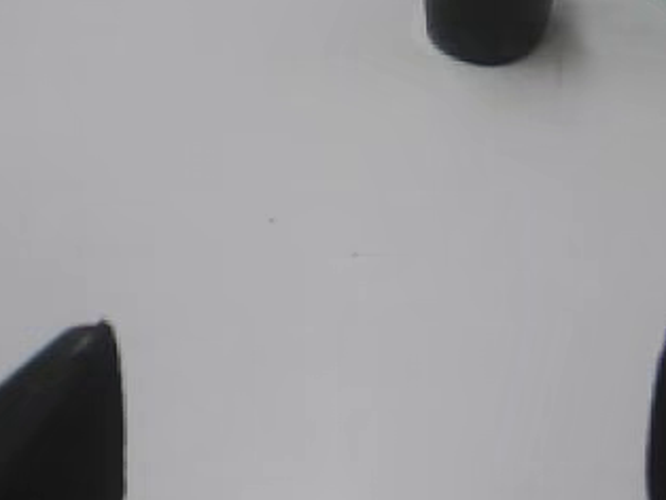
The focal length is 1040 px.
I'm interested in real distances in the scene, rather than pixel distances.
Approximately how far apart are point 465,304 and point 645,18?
7.26 inches

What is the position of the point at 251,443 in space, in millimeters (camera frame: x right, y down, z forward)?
(-27, 63, 356)

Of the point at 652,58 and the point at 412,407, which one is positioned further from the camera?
the point at 652,58

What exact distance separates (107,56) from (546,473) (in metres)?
0.263

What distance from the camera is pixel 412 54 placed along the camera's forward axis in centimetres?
46.5

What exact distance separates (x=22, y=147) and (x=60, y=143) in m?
0.015

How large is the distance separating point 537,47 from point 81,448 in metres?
0.391

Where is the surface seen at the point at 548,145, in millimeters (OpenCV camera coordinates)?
(90, -44, 431)

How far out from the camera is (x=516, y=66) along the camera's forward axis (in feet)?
1.503

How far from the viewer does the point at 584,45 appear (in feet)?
1.528

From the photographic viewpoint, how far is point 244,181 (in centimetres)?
42.3

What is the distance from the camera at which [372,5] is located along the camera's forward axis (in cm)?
48.5

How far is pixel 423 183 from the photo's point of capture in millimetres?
420

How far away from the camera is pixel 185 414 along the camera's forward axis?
1.191 ft

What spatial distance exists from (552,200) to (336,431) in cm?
13.0

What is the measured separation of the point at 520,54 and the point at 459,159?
0.067 meters

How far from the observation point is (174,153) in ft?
1.417

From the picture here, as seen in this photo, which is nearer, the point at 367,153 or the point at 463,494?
the point at 463,494

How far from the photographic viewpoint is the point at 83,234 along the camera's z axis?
0.409 m

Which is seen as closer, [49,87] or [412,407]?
[412,407]

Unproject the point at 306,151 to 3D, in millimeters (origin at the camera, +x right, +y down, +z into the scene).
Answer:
(-11, -41, 431)
